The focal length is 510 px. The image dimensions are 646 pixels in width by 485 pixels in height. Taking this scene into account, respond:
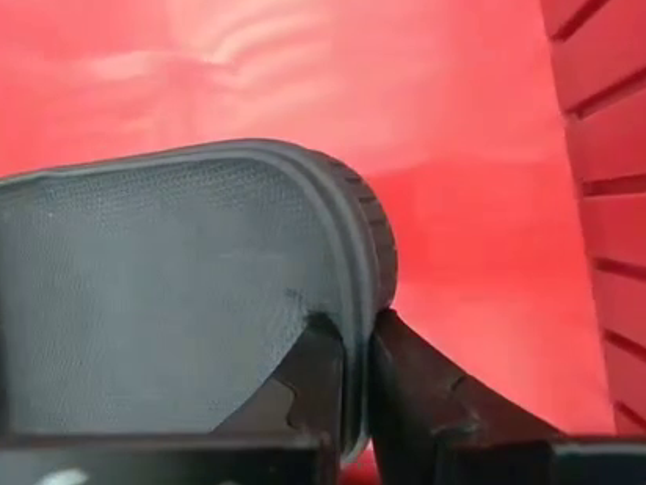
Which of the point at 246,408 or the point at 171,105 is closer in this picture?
the point at 246,408

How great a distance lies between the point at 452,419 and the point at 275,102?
206mm

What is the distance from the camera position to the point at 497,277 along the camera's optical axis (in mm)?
232

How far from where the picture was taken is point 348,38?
0.775 feet

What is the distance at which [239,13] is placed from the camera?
24.3 cm

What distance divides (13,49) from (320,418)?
0.933 ft

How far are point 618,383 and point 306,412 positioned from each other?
204mm

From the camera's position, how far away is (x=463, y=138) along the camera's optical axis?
231 mm

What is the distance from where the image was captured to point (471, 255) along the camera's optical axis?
0.766 ft

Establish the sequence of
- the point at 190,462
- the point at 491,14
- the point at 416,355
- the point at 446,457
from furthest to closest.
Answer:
1. the point at 491,14
2. the point at 416,355
3. the point at 446,457
4. the point at 190,462

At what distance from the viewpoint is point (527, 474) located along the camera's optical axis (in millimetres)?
40

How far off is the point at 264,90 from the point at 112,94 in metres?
0.080

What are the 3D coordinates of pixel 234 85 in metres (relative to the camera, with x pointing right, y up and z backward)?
(-0.043, 0.076, -0.246)

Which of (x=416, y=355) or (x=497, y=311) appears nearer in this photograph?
(x=416, y=355)

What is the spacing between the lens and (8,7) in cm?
26.0

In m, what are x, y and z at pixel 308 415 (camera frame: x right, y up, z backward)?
(-0.002, -0.022, -0.063)

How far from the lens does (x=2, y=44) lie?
0.262 m

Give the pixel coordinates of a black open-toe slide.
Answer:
(104,289)
